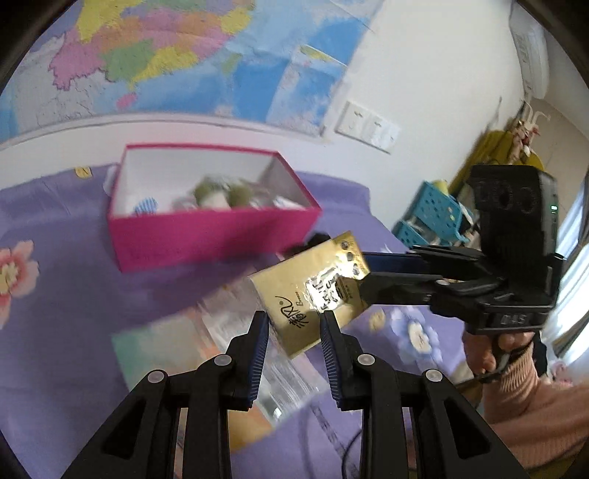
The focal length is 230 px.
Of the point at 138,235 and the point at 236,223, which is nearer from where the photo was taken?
the point at 138,235

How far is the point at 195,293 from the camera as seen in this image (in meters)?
0.259

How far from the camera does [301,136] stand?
0.458 metres

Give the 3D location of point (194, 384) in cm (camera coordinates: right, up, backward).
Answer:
(-3.5, -4.4, -6.4)

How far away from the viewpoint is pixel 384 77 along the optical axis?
15.74 inches

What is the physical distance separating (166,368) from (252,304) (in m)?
0.142

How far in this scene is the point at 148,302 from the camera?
0.224 metres

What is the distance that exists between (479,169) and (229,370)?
222mm

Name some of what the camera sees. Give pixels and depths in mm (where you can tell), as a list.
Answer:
- pastel tissue pack (166,343): 154 mm
- purple flowered cloth (55,332)
- blue basket (431,217): 849 mm
- wall (423,80)
- open pink box (214,236): 269 mm
- gold tissue pack (313,295): 126 mm

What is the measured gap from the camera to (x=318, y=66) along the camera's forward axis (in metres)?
0.335

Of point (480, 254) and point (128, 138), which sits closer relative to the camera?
point (480, 254)

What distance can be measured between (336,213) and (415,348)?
37.2cm

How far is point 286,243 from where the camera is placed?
0.359 metres

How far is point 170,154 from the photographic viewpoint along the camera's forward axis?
0.304 metres

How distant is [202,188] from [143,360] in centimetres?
22.3

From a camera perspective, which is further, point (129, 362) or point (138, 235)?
point (138, 235)

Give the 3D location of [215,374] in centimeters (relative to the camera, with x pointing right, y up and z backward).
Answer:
(-2.9, -4.2, -7.0)

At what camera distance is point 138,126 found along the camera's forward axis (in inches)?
10.74
